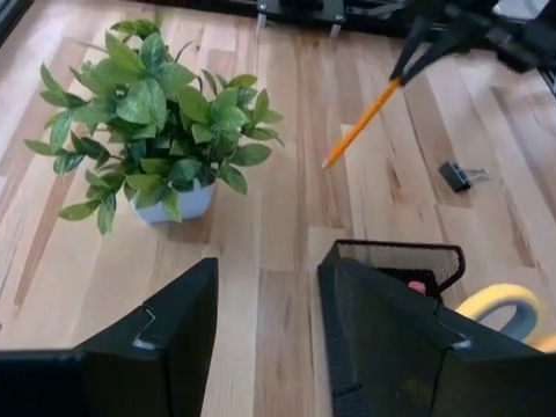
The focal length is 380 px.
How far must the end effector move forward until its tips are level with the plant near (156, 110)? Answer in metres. 0.107
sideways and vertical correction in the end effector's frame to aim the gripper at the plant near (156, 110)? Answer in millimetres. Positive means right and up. [-60, 38]
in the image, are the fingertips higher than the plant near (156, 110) no
